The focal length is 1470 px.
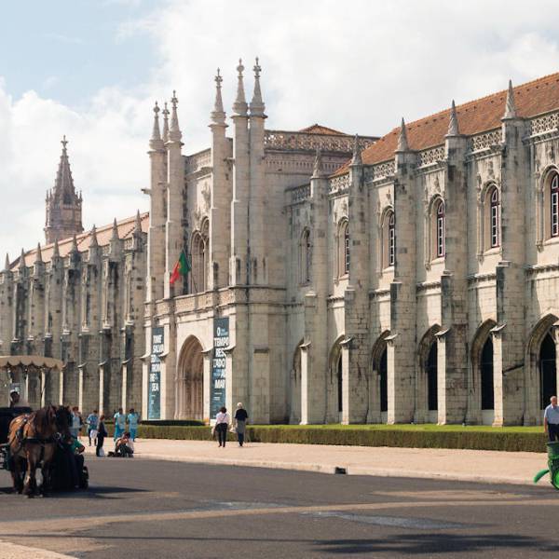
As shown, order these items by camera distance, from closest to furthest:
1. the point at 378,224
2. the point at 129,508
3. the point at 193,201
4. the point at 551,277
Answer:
the point at 129,508 → the point at 551,277 → the point at 378,224 → the point at 193,201

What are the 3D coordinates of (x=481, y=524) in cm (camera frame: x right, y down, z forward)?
(268, 326, 1947)

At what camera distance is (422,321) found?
58.0 m

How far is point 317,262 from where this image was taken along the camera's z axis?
214 ft

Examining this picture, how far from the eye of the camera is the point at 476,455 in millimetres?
39031

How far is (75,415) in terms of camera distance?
147 feet

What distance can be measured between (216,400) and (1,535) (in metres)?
49.9

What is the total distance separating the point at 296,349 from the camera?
6775 centimetres

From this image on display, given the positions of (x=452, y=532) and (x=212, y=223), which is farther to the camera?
(x=212, y=223)

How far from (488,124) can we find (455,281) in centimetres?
681

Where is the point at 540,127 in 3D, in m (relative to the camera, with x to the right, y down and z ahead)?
(9.05, -5.28, 50.78)

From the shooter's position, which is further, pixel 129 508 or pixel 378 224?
pixel 378 224

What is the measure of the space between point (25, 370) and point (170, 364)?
66.6 feet

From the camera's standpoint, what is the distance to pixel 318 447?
48531 millimetres

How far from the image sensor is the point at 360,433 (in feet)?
159

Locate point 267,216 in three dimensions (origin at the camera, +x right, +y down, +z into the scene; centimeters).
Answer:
(-54, -294, 6850)

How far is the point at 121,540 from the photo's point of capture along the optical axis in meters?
18.2

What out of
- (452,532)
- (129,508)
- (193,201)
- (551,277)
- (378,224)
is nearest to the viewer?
(452,532)

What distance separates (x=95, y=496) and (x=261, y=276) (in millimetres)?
42060

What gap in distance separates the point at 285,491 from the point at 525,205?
87.7 ft

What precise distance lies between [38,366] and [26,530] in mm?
36045

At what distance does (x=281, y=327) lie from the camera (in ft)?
225

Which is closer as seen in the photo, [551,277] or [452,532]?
[452,532]
